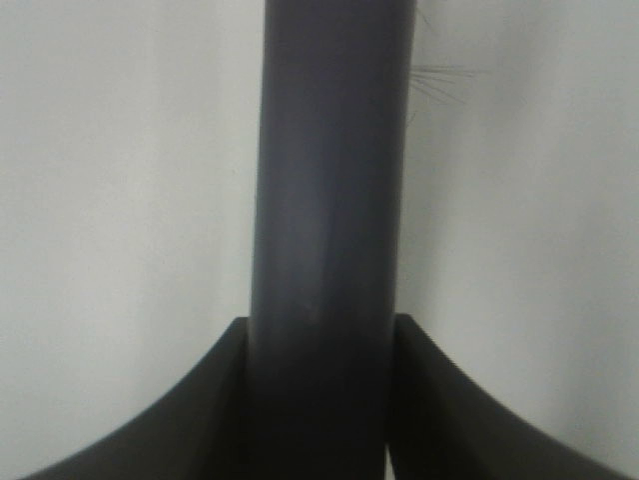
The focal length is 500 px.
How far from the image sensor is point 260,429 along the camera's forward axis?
0.304 feet

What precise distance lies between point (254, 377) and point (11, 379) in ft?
0.763

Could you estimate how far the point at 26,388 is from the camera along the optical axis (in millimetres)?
267

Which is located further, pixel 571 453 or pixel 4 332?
pixel 4 332

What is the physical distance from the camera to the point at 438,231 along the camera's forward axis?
261 mm

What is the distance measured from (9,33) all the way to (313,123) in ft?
0.694

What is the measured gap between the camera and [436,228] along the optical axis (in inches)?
10.28

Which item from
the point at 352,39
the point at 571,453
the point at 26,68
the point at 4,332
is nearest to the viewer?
the point at 571,453

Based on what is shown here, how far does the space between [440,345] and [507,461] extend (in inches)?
8.61

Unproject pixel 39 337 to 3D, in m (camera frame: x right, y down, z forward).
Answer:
(-0.145, 0.059, 0.261)

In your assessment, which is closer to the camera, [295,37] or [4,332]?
[295,37]

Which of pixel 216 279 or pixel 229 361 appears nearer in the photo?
pixel 229 361

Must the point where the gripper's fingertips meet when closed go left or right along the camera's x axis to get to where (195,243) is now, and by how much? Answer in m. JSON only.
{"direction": "left", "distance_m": 0.064}

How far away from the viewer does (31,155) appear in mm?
242

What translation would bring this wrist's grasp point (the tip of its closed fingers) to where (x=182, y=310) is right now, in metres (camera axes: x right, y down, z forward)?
(-0.072, 0.015, 0.142)

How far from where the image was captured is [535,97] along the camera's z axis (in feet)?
0.822

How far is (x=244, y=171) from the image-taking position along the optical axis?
0.818ft

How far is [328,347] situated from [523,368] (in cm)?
22.9

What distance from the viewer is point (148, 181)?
248mm

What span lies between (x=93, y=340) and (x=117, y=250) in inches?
2.01

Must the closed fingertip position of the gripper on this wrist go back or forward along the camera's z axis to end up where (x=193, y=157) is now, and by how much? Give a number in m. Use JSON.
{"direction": "forward", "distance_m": 0.126}

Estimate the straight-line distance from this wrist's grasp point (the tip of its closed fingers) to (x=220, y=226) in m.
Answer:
0.146

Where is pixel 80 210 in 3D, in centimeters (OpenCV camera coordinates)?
(-11.8, -0.6, 24.9)

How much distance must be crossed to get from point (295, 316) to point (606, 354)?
259 mm

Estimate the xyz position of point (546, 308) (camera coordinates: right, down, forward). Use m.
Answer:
(0.123, 0.047, 0.274)

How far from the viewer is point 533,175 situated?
258mm

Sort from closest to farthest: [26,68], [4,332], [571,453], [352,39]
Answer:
[571,453], [352,39], [26,68], [4,332]
